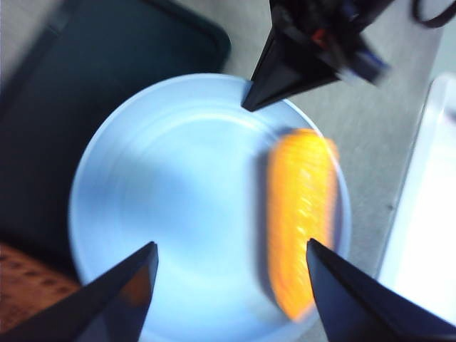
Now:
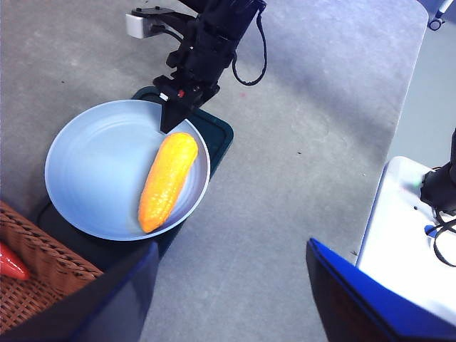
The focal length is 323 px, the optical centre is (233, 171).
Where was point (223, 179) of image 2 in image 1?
hidden
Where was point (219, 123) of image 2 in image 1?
[206, 24]
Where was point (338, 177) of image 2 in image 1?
[371, 102]
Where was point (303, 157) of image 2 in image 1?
hidden
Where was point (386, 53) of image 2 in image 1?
out of view
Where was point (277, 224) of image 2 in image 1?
hidden
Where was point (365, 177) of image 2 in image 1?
[404, 101]
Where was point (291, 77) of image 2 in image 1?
out of view
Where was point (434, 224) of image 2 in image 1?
out of view
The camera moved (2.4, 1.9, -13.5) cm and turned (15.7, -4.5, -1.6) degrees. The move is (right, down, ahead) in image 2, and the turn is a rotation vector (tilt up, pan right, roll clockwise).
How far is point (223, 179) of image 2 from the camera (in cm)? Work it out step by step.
In image 1: hidden, so can't triangulate
Depth by eye ≈ 46.4 cm
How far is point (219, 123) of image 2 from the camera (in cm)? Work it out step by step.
In image 1: (206, 24)
Lens distortion: small
Corrected for the turn = (206, 24) rotated by (-15.7, 4.5, 1.6) degrees = (235, 121)
Shift in x = 235 - 219 = 16 px
Pixels from centre = 235 - 233 = 2 px
Depth = (focal length · move right - pixels from centre · move ahead) / shift = (323 · 2.4 - 2 · (-13.5)) / 16 = (775.2 - (-27)) / 16 = 802.2 / 16 = 50.1 cm
